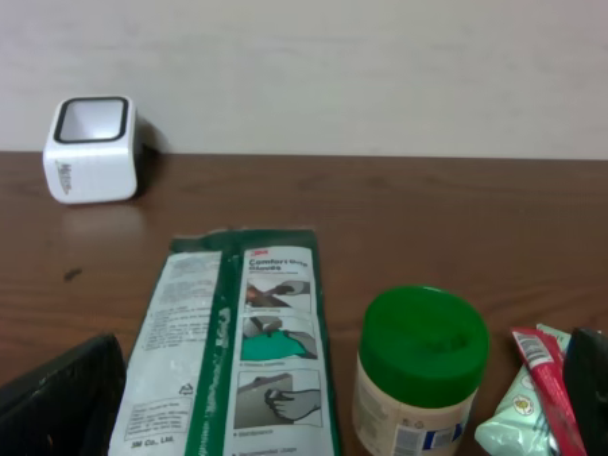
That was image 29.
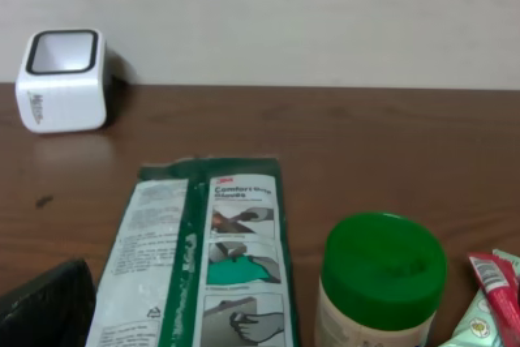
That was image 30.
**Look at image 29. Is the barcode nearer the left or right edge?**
Right

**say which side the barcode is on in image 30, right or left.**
Right

